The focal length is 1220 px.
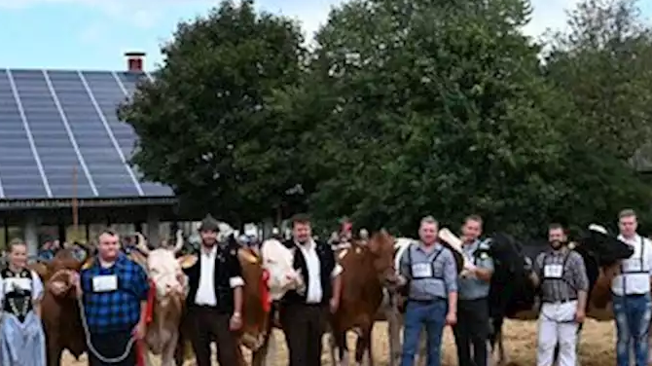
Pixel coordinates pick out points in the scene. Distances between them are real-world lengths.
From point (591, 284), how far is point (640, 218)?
15.8 meters

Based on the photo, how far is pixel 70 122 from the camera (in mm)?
40377

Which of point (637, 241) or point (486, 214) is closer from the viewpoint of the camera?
point (637, 241)

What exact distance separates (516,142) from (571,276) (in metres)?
15.0

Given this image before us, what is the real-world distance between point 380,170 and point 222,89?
604 centimetres

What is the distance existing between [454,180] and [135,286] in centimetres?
1640

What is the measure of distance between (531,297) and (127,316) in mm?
3985

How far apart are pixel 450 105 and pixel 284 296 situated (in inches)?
634

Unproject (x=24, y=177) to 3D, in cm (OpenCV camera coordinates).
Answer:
(-870, -14, 3582)

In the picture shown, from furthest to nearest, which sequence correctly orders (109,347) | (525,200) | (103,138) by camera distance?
(103,138), (525,200), (109,347)

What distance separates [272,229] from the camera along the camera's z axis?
34.1 meters

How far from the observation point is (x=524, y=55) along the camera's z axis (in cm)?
2730

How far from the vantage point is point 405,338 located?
10.5m

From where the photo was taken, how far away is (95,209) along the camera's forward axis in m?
36.3

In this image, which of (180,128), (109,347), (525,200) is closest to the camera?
(109,347)

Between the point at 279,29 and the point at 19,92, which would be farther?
the point at 19,92

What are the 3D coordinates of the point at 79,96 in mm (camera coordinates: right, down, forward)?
(-8438, -2935, 42501)

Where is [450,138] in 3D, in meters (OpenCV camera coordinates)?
(2.62, -0.93, 25.77)

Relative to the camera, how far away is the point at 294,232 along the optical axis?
414 inches

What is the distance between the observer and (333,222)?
28399 mm

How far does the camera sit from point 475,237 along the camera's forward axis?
37.5ft

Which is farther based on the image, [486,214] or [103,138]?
[103,138]

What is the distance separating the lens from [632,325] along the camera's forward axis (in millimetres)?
10975
